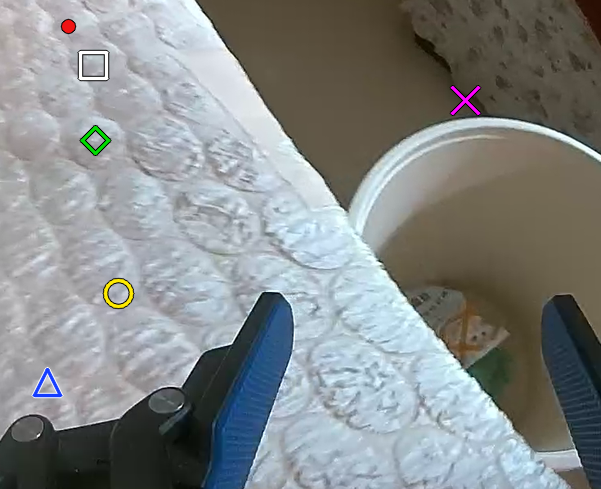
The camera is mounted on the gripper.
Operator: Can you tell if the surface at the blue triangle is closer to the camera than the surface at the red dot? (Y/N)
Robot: Y
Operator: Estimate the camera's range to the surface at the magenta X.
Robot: roughly 976 mm
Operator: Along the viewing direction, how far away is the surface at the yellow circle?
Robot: roughly 223 mm
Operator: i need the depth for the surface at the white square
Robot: roughly 302 mm
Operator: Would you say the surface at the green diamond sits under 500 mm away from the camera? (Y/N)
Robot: Y
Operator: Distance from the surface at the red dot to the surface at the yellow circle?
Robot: roughly 226 mm
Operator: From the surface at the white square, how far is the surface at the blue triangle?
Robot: roughly 203 mm
